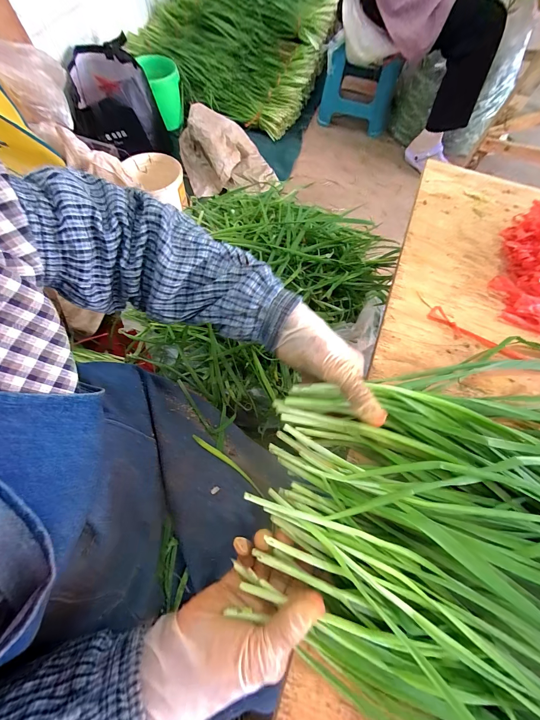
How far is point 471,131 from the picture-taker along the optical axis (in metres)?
1.055

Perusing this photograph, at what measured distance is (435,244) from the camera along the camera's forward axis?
14.80 inches

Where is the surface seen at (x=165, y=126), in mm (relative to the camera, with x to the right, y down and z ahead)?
(-419, -937, 1096)

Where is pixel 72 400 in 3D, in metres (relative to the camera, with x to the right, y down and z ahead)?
(-0.152, 0.032, 0.211)

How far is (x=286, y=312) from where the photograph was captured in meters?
0.246

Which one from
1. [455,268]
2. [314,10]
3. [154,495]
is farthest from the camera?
[314,10]

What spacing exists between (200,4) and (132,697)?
5.586 ft

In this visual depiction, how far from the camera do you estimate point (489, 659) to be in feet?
0.578

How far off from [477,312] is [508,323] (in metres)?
0.038

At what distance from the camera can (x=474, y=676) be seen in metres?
0.192

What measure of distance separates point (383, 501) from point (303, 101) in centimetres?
150.0

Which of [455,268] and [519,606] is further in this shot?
[455,268]

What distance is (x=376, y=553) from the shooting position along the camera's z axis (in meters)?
0.197

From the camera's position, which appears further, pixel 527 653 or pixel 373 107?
pixel 373 107

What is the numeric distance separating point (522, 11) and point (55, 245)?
5.210 ft

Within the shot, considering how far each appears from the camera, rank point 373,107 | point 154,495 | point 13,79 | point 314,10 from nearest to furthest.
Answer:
1. point 154,495
2. point 13,79
3. point 314,10
4. point 373,107

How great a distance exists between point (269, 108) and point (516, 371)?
1.307 m

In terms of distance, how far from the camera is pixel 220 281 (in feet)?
0.831

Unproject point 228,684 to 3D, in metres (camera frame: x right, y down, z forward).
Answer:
(-0.026, 0.206, 0.173)

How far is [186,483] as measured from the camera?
31.5 centimetres

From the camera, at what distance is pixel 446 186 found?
1.371 feet

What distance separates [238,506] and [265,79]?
1.507 metres

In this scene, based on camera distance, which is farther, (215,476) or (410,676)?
(215,476)
